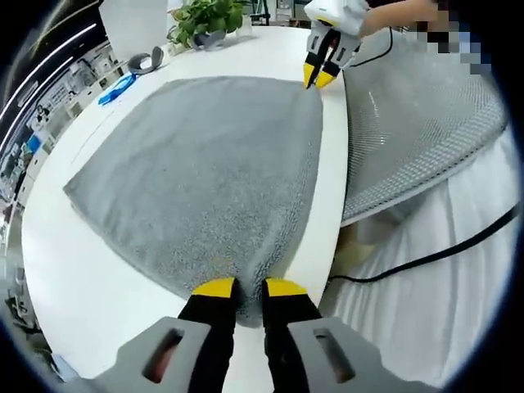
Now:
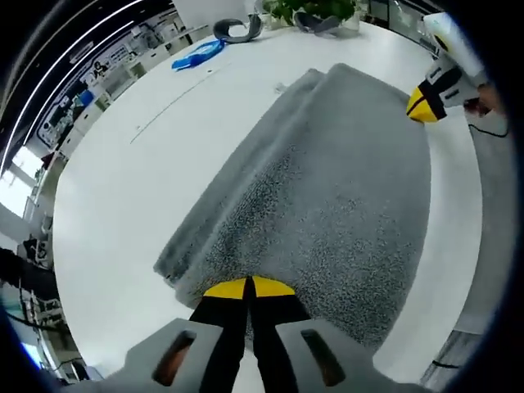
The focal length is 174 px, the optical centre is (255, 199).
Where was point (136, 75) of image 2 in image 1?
[75, 115]
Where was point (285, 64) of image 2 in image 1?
[166, 83]
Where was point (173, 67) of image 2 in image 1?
[99, 103]
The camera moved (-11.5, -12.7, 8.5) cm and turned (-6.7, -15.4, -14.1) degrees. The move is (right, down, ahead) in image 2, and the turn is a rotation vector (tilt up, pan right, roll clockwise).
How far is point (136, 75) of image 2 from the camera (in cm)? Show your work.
Same point in image 1: (75, 115)
Lens distortion: too large to triangulate
Estimated depth ≈ 144.9 cm
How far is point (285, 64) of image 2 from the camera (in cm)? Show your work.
Same point in image 1: (166, 83)
Lens distortion: too large to triangulate
Estimated depth ≈ 25.4 cm
